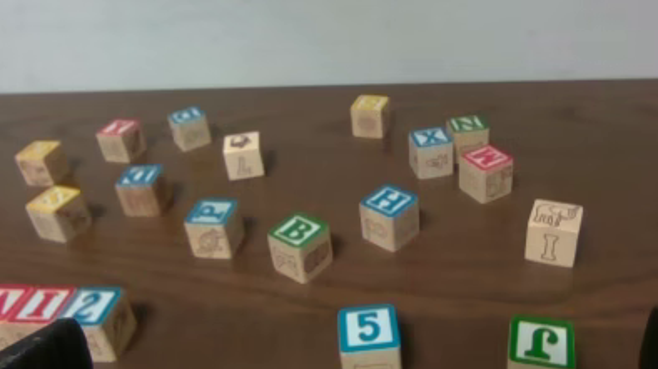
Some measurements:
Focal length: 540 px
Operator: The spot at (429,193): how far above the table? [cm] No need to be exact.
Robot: 0 cm.
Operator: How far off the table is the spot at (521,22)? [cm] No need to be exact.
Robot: 7 cm.
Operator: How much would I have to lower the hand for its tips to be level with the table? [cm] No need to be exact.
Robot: 17 cm.
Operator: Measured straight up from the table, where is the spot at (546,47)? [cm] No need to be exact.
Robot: 4 cm.
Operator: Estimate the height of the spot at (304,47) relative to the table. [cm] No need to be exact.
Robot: 5 cm.
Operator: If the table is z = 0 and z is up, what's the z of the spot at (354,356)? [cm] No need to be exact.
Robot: 3 cm.
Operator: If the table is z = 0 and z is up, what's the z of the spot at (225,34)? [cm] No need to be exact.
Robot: 7 cm.
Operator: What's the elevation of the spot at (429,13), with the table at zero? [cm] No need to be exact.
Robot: 8 cm.
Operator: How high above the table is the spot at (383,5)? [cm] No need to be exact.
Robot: 9 cm.
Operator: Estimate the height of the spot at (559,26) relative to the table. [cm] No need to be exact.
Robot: 6 cm.
